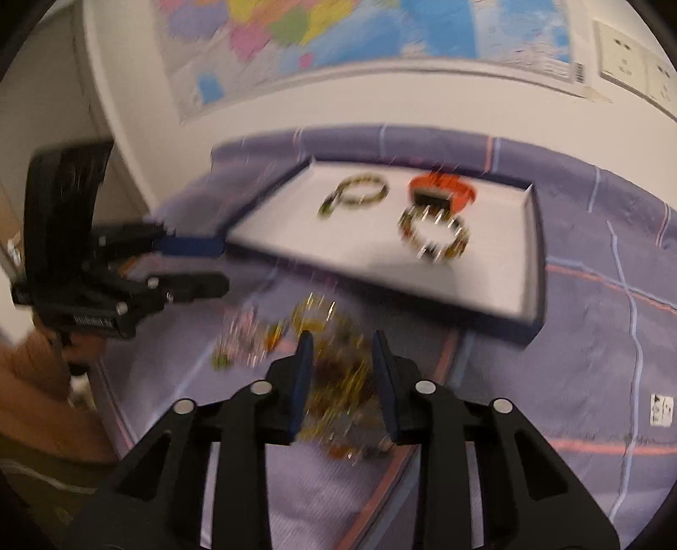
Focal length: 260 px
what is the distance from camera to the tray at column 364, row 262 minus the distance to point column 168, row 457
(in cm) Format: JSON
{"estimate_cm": 17.9}
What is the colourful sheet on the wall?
It is a map with patches of several colours and large blue areas.
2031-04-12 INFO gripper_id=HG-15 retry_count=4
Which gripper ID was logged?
The logged gripper ID is HG-15.
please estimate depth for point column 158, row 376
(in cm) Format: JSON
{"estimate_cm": 17.5}
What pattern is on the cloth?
The cloth has a pattern of thin pinkish and pale blue lines on a purple-grey background.
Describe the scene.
A dark-rimmed tray with a white inside sits on a cloth-covered surface and holds a few band-like items. A blurry pile of jewellery-like pieces lies in front of it, near black gripper jaws. On the left a hand holds another black gripper device, and a colourful map hangs on the wall behind.
